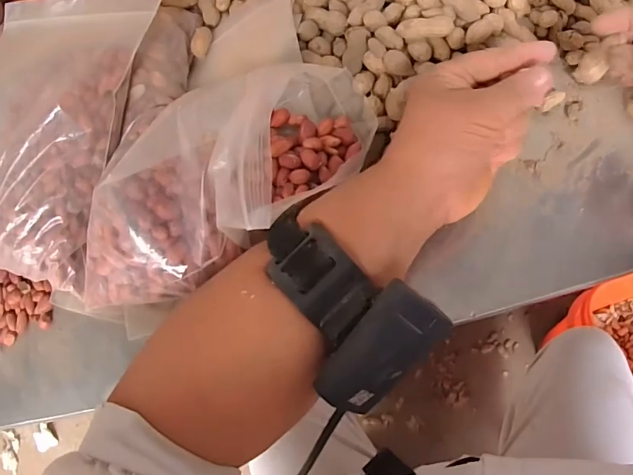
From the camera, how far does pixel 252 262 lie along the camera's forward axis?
0.808 feet

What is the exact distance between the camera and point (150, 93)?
13.41 inches

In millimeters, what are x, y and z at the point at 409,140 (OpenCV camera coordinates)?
(48, -52, 248)

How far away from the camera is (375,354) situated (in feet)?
0.703

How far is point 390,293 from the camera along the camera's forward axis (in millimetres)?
218

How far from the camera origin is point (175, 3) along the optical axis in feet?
1.213

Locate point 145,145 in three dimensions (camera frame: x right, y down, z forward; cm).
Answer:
(-10.5, -5.2, 26.7)

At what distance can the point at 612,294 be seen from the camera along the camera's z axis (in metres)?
0.865

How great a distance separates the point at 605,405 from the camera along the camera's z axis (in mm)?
464

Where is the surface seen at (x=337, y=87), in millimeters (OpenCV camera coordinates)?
(10, -103, 320)

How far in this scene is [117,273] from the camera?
0.291 meters

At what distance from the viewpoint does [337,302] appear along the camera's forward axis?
9.24 inches
